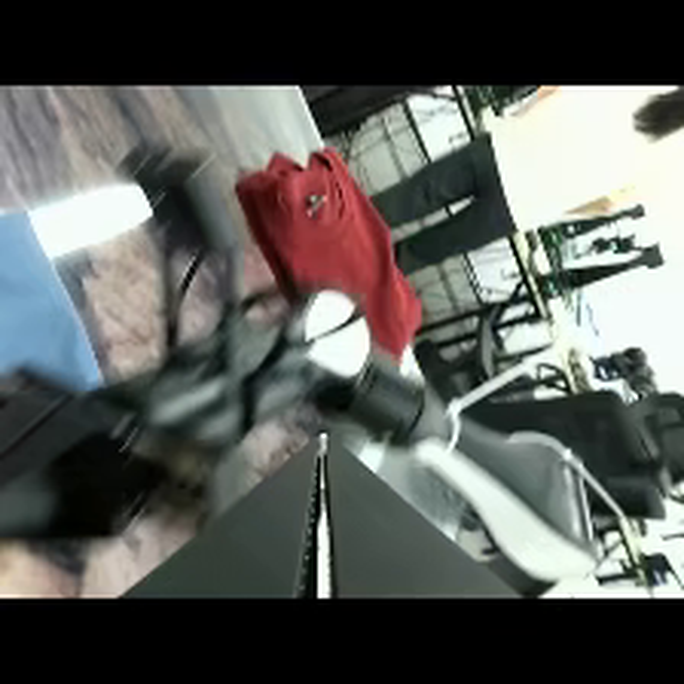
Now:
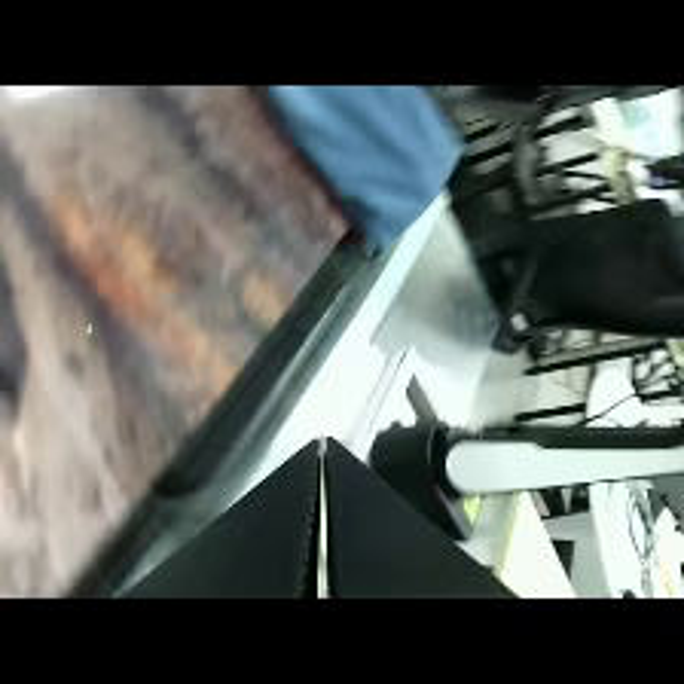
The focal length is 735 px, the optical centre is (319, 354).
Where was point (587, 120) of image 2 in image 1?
[538, 317]
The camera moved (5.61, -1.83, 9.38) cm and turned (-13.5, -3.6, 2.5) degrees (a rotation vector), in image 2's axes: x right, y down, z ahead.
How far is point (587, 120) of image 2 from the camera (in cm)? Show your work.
Match in image 1: (538, 317)
Lens distortion: small
With the camera's turn undone = (538, 317) rotated by (13.5, 3.6, -2.5) degrees = (594, 124)
Disparity in x = 594 - 587 = 7 px, too small to triangulate
Depth: about 205.8 cm
